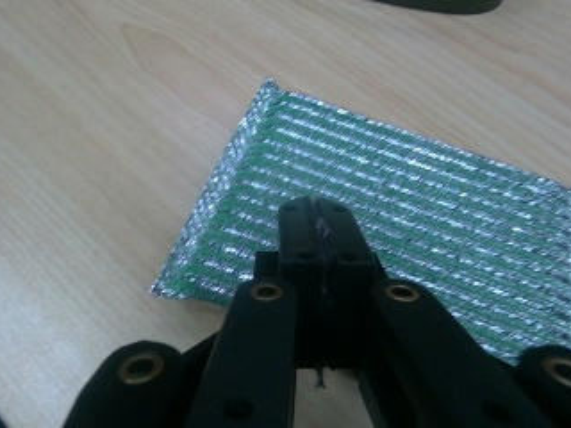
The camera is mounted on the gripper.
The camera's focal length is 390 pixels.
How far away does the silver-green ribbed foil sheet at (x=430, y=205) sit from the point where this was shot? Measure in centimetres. 14.7
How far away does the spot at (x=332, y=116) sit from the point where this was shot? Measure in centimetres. 16.1
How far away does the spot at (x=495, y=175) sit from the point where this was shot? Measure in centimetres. 15.7
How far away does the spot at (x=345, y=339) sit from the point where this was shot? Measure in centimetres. 8.1
